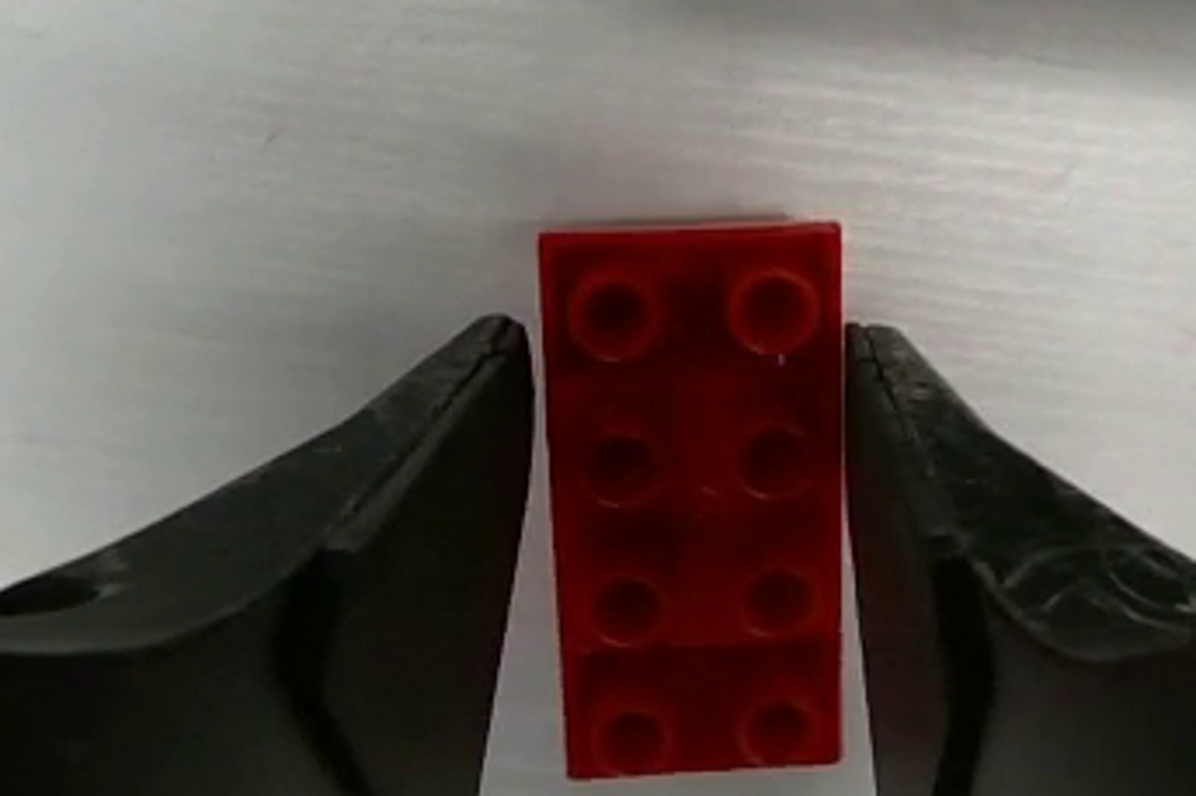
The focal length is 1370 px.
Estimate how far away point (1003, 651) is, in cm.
6.5
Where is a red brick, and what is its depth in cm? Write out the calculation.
Location: (693, 502)
Edges: (688, 228), (710, 770)
Span in the image = sqrt((710 - 688)**2 + (770 - 228)**2) = 542 px
Actual span ~ 6.1 cm
Depth = focal length * actual span / span in the image = 1370 * 6.1 / 542 = 15.4 cm
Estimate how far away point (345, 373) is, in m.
0.161
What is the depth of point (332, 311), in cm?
15.9
